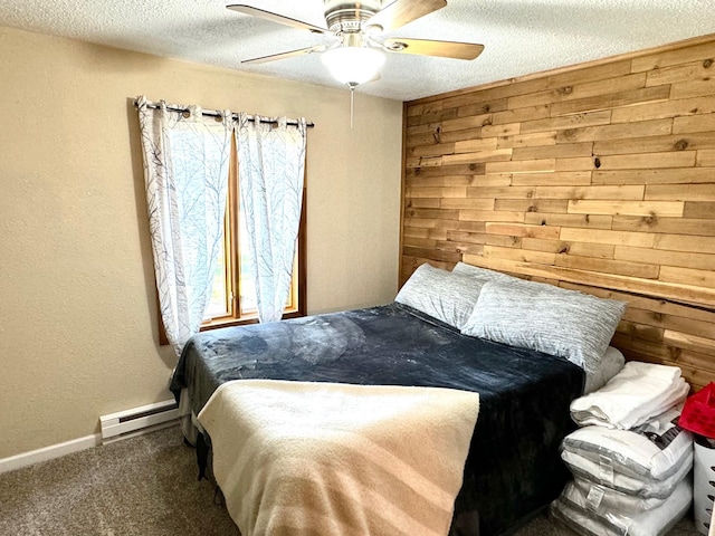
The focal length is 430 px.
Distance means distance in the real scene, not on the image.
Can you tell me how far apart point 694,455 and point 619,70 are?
1965mm

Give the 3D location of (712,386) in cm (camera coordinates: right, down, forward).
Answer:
(166, 56, 203)

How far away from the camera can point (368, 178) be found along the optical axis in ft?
11.5

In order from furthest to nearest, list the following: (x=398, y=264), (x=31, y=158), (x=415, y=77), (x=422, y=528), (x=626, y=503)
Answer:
(x=398, y=264)
(x=415, y=77)
(x=31, y=158)
(x=626, y=503)
(x=422, y=528)

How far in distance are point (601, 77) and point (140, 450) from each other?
338 centimetres

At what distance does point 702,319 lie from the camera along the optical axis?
2146 mm

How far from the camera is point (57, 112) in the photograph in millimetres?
2260

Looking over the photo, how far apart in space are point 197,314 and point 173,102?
4.22ft

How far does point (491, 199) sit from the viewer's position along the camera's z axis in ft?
10.1

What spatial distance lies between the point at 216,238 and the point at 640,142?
249cm

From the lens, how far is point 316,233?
10.7 feet

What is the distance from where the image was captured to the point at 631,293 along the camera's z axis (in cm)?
240

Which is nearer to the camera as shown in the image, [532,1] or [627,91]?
[532,1]

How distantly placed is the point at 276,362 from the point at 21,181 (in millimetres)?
1592

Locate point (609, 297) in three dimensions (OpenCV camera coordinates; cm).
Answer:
(145, 17, 250)

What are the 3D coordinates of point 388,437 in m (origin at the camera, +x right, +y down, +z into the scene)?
(0.11, 0.59, 1.52)

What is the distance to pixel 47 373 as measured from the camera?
2.38 meters

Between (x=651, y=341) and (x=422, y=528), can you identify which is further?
(x=651, y=341)

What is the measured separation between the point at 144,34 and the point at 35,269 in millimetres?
1341

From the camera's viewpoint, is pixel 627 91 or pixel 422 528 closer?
pixel 422 528

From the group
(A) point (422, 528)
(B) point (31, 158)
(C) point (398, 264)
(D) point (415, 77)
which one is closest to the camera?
(A) point (422, 528)

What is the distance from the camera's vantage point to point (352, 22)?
164cm

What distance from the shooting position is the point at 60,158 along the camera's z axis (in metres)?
2.29
